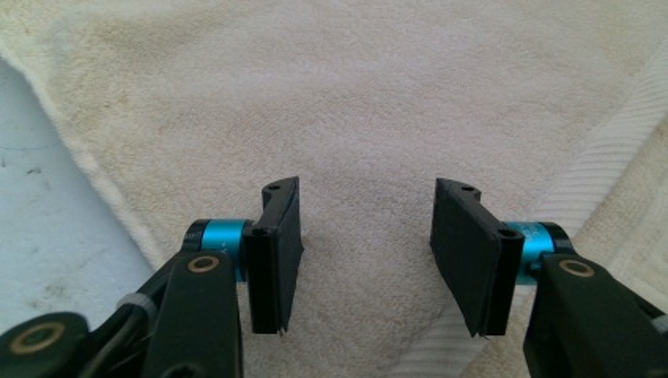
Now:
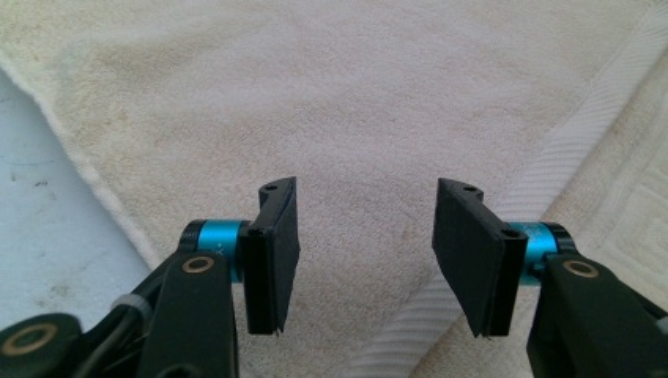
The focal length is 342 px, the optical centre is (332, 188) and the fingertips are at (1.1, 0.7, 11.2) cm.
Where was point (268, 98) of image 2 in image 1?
[284, 84]
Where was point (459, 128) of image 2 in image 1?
[493, 124]
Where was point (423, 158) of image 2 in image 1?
[454, 156]
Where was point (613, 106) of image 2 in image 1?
[660, 104]
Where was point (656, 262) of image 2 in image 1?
out of view
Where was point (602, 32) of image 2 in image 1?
[647, 21]
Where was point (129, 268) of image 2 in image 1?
[131, 268]
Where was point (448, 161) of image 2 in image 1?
[482, 160]
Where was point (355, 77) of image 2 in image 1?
[379, 64]
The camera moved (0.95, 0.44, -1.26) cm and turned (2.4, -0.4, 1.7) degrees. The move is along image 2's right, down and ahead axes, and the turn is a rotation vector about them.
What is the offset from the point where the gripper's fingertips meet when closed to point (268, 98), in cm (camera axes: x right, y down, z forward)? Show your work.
Same point in image 1: (284, 84)
Lens distortion: small
Without the rotation = (284, 84) rotated by (-2.4, 0.4, -1.7) degrees = (284, 101)
Shift in x = 284 - 268 = 16 px
Pixels from centre = 284 - 332 = -48 px
Depth = (focal length * move right - pixels from centre * move ahead) / shift = (342 * 0.95 - (-48) * (-1.26)) / 16 = (324.9 - 60.48) / 16 = 264.42 / 16 = 16.5 cm
Right of the camera = (x - centre x) * depth / focal length = (268 - 332) * 16.5 / 342 = -3.1 cm
Down from the camera = (y - centre y) * depth / focal length = (98 - 188) * 16.5 / 342 = -4.3 cm
From the fingertips = (right, down, depth) - fingertips = (-3.1, -4.3, 16.5) - (1.1, 0.7, 11.2) = (-4.2, -5.0, 5.3) cm
Would the fingertips close on that exact spot? no
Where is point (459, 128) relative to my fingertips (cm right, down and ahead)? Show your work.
Same point in image 1: (493, 124)
Lens distortion: small
Without the rotation = (493, 124) rotated by (-2.4, 0.4, -1.7) degrees = (493, 134)
Shift in x = 493 - 459 = 34 px
Pixels from centre = 493 - 332 = 161 px
Depth = (focal length * move right - pixels from centre * move ahead) / shift = (342 * 0.95 - 161 * (-1.26)) / 34 = (324.9 - (-202.86)) / 34 = 527.76 / 34 = 15.5 cm
Right of the camera = (x - centre x) * depth / focal length = (459 - 332) * 15.5 / 342 = 5.8 cm
Down from the camera = (y - centre y) * depth / focal length = (128 - 188) * 15.5 / 342 = -2.7 cm
From the fingertips = (right, down, depth) - fingertips = (5.8, -2.7, 15.5) - (1.1, 0.7, 11.2) = (4.7, -3.4, 4.3) cm
Would the fingertips close on that exact spot? no
